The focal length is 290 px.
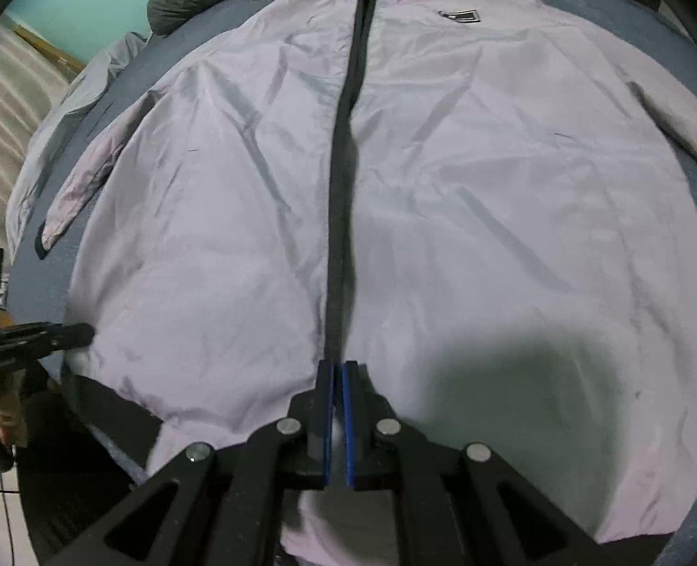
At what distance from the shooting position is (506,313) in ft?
0.33

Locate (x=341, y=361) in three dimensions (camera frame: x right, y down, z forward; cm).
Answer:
(-0.3, 3.4, 12.4)

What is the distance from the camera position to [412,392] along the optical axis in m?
0.11

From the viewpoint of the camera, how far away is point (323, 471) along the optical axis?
0.220ft

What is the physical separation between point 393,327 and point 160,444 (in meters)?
0.16

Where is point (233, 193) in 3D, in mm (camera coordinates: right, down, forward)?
(-75, -59, 174)

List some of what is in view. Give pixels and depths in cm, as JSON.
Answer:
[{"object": "pale lilac-grey zip jacket", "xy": [431, 207], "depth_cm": 12.9}, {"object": "black zipper", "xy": [344, 160], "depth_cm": 15.5}]

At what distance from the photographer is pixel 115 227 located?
0.21m

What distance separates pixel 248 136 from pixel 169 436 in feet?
0.70

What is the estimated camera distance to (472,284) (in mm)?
109

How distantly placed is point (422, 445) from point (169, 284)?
18.1cm

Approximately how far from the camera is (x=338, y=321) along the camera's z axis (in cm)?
12.8

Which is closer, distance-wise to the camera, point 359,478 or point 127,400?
point 359,478

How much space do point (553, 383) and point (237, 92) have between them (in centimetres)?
31.2

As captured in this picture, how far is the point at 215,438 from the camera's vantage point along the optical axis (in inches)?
5.08

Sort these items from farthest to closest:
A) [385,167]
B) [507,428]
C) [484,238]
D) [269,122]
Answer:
[269,122] > [385,167] > [484,238] > [507,428]

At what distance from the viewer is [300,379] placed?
4.94 inches

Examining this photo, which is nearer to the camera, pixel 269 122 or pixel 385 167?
pixel 385 167
